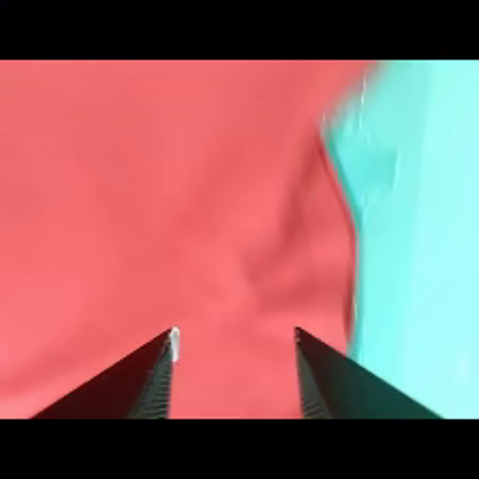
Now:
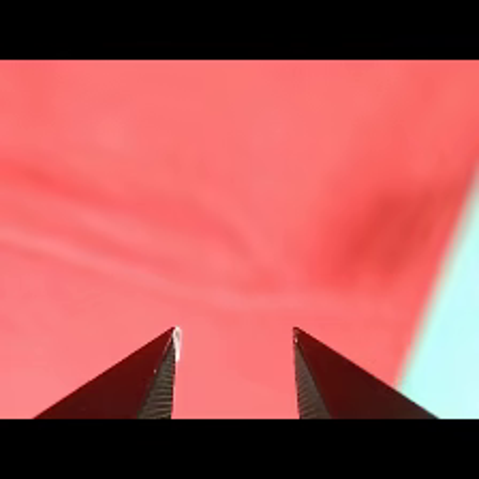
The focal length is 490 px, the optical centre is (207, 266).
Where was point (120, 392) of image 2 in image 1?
on the gripper
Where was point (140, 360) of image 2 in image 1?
on the gripper
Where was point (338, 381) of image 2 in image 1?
on the gripper
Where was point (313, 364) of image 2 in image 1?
on the gripper
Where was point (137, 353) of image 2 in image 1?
on the gripper
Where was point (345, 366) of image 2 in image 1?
on the gripper
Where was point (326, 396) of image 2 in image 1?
on the gripper
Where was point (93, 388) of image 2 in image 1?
on the gripper
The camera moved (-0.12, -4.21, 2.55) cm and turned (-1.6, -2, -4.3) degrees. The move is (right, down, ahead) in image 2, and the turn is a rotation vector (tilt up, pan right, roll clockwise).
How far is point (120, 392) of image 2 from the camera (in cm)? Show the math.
Match in image 1: it moves with the camera, so can't triangulate
Depth by eye ≈ 11.8 cm
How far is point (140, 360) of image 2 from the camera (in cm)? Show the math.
Match in image 1: it moves with the camera, so can't triangulate
Depth by eye ≈ 13.8 cm
